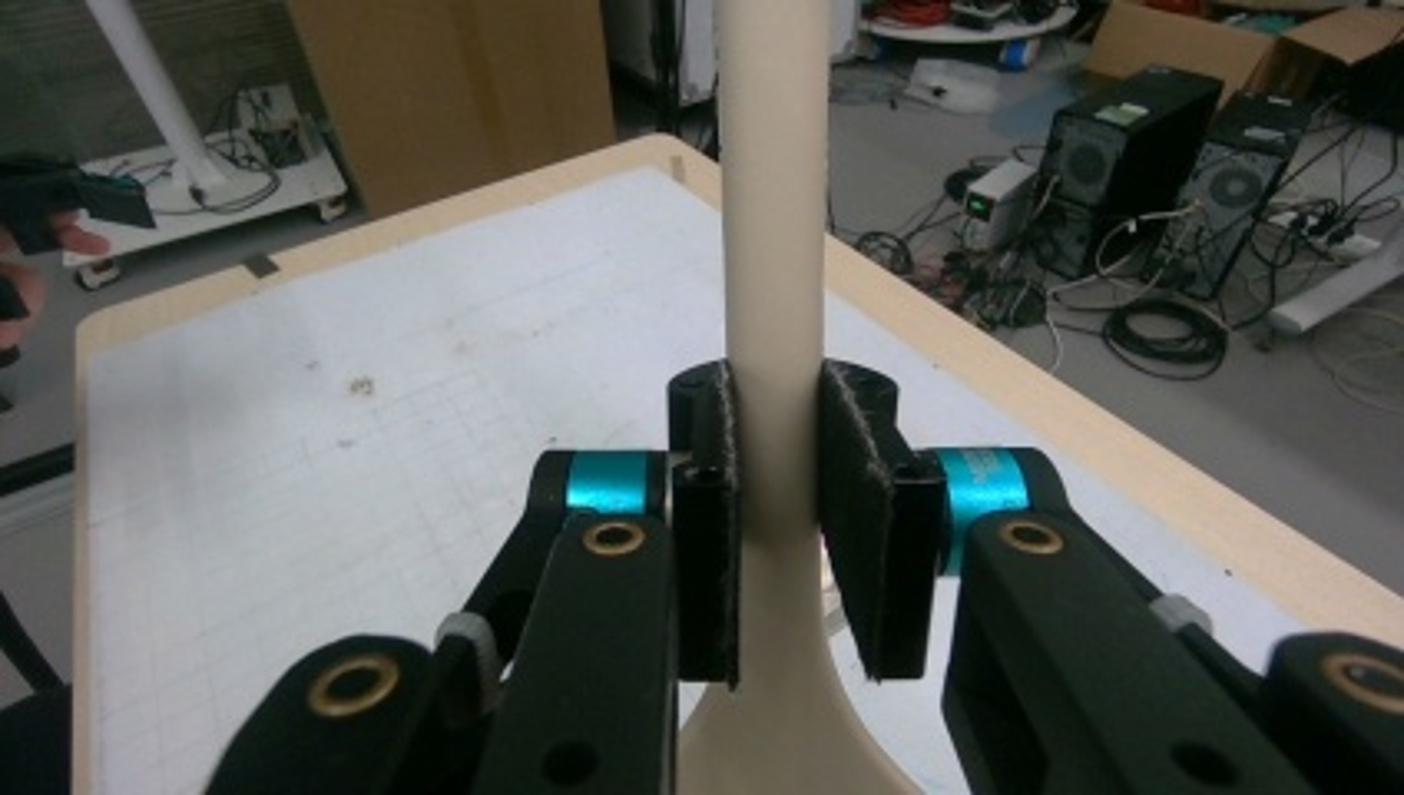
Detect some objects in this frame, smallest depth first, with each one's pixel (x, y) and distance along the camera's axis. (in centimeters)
1. black computer tower: [1246, 150], 134.8 cm
2. white metal stand: [1296, 316], 140.3 cm
3. black computer tower: [1124, 150], 140.6 cm
4. black cable: [1200, 342], 145.1 cm
5. white power supply box: [998, 203], 161.6 cm
6. black cable: [889, 250], 178.3 cm
7. brown cardboard panel: [428, 101], 186.4 cm
8. cardboard box: [1312, 54], 188.3 cm
9. black cable: [955, 187], 197.1 cm
10. white metal stand: [190, 190], 197.2 cm
11. brown cardboard panel: [1130, 38], 214.4 cm

